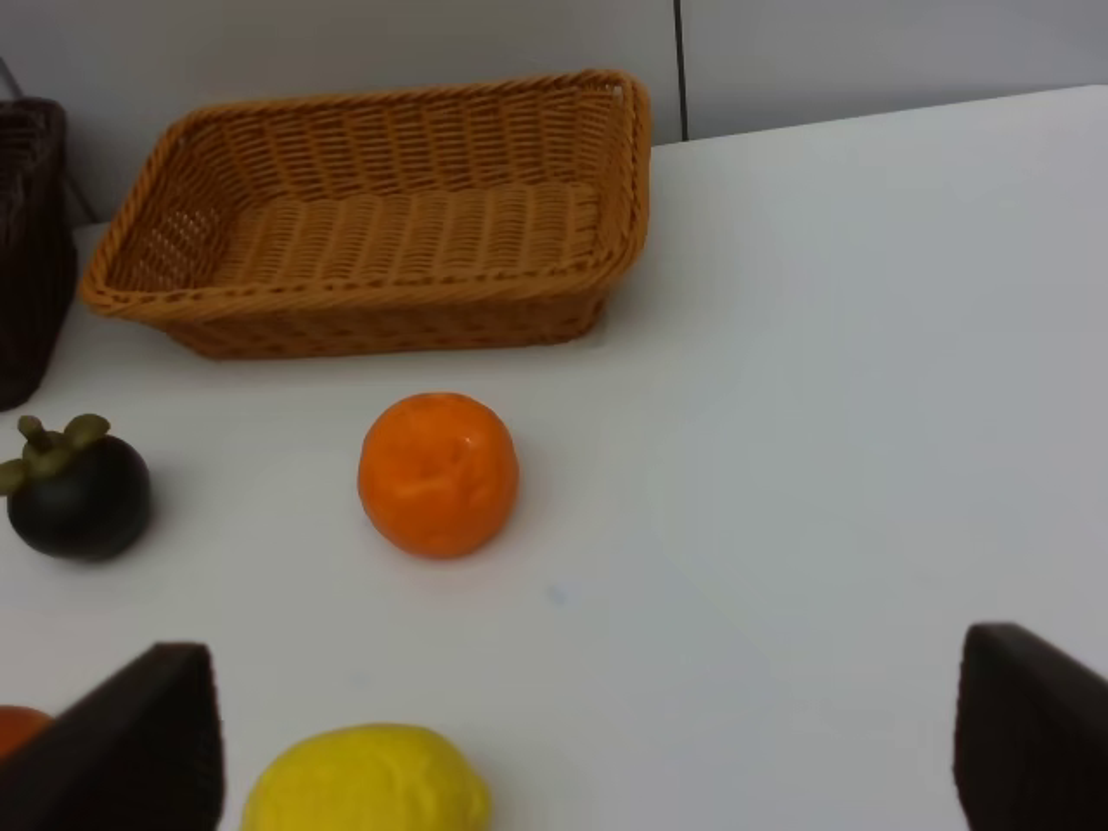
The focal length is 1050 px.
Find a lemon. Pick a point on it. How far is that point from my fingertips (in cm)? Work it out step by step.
Where the fingertips would meet: pixel (579, 679), depth ≈ 12.0 cm
Lemon: pixel (364, 779), depth ≈ 34.5 cm
Forward = object depth − fingertip depth = 34.5 − 12.0 = 22.5 cm
Right of the fingertips ≈ -6.5 cm
Down from the fingertips ≈ 8.8 cm
Total distance = √(forward² + right² + down²) = √(22.5² + (-6.5)² + 8.8²) = 25.0 cm
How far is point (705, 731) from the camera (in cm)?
40.4
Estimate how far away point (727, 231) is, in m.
0.608
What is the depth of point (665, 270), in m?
0.591
